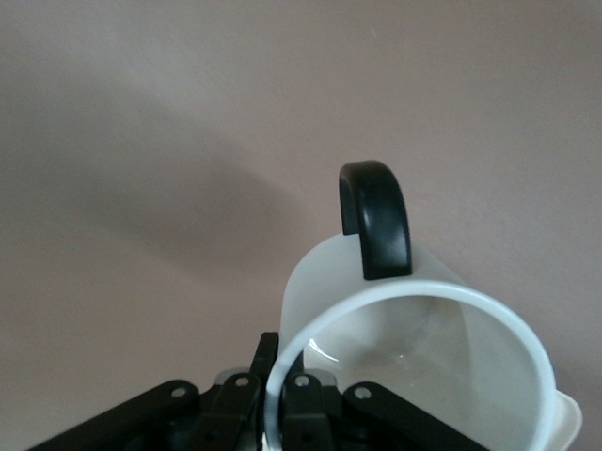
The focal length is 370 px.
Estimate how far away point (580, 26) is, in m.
0.324
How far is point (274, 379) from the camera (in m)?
0.119
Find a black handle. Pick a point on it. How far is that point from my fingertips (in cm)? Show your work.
Where the fingertips would meet: at (281, 367), depth ≈ 16.4 cm
Black handle: at (376, 220), depth ≈ 10.9 cm
Ahead = object depth - fingertip depth = 10.9 - 16.4 = -5.5 cm
Right of the fingertips ≈ 3.2 cm
Down from the fingertips ≈ -6.5 cm
Total distance = √(ahead² + right² + down²) = √((-5.5)² + 3.2² + (-6.5)²) = 9.1 cm
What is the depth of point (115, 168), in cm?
33.4
